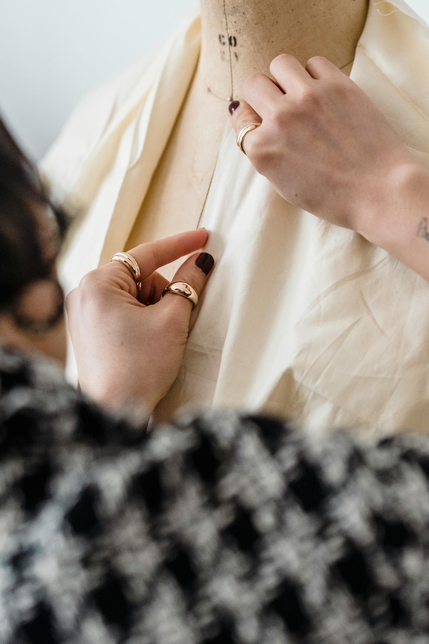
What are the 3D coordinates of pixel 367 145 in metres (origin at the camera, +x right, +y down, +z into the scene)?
(0.13, -0.15, 0.59)

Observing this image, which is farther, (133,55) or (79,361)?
(133,55)

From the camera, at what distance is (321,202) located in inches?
23.8

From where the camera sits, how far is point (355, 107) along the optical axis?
0.59 meters

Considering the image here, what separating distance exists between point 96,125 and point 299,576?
73 centimetres

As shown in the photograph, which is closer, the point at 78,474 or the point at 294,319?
the point at 78,474

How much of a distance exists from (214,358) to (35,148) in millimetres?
1153

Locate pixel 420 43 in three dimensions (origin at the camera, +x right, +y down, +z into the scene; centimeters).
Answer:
(21, -29, 68)

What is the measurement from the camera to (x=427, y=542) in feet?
1.18

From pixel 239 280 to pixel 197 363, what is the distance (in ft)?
0.31

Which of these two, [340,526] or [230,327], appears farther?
[230,327]

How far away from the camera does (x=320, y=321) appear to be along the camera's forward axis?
0.62m

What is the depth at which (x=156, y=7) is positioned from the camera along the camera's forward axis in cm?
132

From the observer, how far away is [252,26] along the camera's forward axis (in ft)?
2.12

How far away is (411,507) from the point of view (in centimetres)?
36

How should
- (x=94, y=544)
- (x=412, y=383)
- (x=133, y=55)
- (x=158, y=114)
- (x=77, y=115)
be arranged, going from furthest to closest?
(x=133, y=55) → (x=77, y=115) → (x=158, y=114) → (x=412, y=383) → (x=94, y=544)

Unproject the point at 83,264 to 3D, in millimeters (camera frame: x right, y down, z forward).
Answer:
(-164, -72, 837)

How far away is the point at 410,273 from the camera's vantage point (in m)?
0.61

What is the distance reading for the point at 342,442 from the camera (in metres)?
0.37

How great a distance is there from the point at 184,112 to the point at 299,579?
60cm

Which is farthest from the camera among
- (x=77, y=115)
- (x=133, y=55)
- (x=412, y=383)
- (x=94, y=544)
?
(x=133, y=55)

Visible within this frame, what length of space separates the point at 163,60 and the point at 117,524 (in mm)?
636

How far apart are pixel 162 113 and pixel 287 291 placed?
0.28 meters
